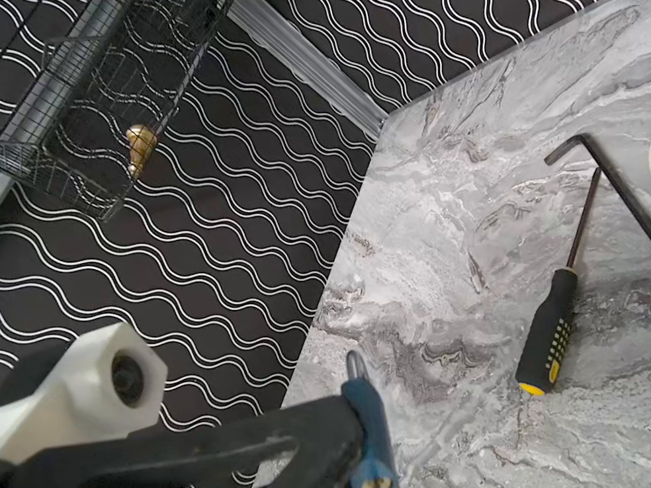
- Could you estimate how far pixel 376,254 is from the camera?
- approx. 58.9 cm
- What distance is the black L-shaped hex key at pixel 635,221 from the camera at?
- approx. 30.5 cm
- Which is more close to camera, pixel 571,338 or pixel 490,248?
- pixel 571,338
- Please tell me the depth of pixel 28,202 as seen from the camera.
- approx. 56.1 cm
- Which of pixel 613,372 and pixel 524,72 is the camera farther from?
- pixel 524,72
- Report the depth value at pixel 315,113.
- approx. 77.9 cm
